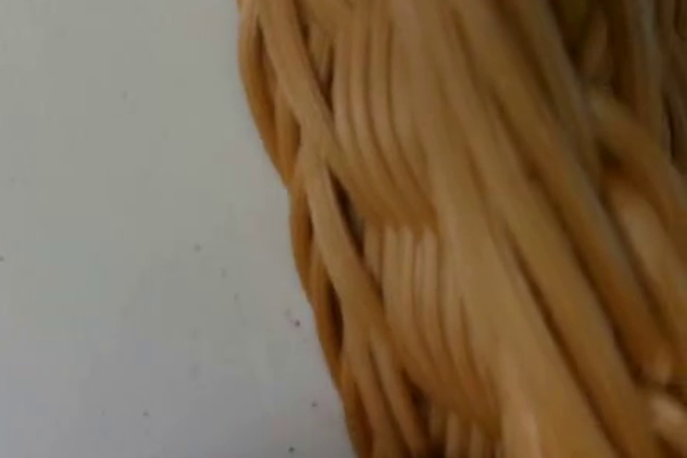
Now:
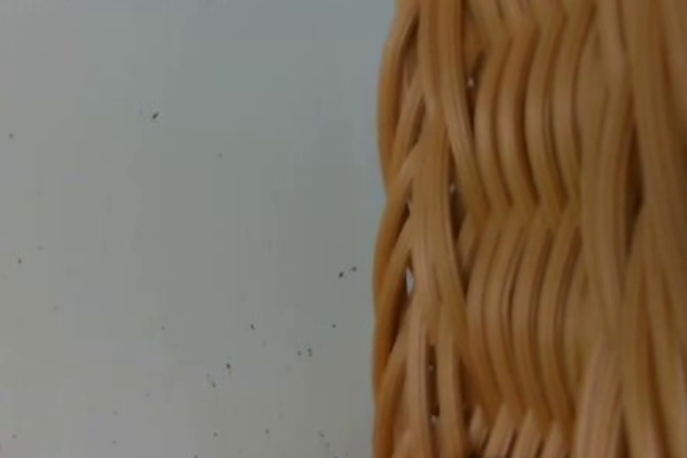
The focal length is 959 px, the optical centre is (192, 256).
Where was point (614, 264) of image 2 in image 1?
moved
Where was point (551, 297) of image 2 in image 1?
moved
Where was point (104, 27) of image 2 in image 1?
out of view
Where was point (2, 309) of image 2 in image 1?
out of view
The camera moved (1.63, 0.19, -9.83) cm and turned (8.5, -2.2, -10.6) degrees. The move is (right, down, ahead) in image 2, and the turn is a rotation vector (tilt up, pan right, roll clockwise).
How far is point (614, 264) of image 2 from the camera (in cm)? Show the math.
In image 1: it moved, so can't triangulate
Estimated depth ≈ 8.9 cm
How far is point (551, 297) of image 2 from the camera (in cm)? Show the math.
In image 1: it moved, so can't triangulate
Estimated depth ≈ 10.0 cm
